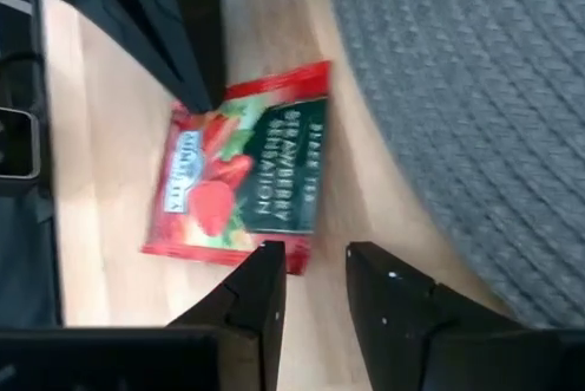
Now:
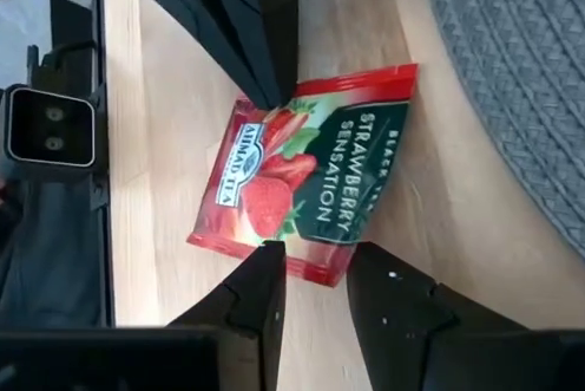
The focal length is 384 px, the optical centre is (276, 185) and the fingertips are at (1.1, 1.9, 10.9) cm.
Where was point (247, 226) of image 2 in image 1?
[195, 228]
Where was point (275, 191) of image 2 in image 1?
[218, 193]
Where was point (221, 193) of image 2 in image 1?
[168, 200]
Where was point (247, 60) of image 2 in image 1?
[175, 69]
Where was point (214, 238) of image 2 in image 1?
[166, 243]
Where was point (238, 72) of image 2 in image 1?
[169, 80]
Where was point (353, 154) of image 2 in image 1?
[284, 150]
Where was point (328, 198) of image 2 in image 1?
[266, 192]
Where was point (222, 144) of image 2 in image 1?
[163, 153]
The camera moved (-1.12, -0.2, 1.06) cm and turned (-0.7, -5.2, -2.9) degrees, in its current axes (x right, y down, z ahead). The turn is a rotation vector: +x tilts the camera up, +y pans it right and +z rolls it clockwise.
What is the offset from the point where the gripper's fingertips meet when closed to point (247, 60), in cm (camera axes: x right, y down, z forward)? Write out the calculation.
In image 1: (175, 69)
Lens distortion: small
With the camera's turn undone = (175, 69) rotated by (0.7, 5.2, 2.9) degrees = (217, 62)
Disparity in x = 217 − 247 = -30 px
Pixels from centre = 217 − 276 = -59 px
Depth = (focal length × move right − pixels from centre × move ahead) ÷ disparity = (384 × (-1.12) − (-59) × 1.06) ÷ (-30) = (-430.08 − (-62.54)) ÷ (-30) = -367.54 ÷ (-30) = 12.3 cm
Right of the camera = (x − centre x) × depth ÷ focal length = (247 − 276) × 12.3 ÷ 384 = -0.9 cm
Down from the camera = (y − centre y) × depth ÷ focal length = (60 − 185) × 12.3 ÷ 384 = -4.0 cm
From the fingertips = (right, down, depth) − fingertips = (-0.9, -4.0, 12.3) − (1.1, 1.9, 10.9) = (-2.0, -5.9, 1.4) cm
Between the fingers? no
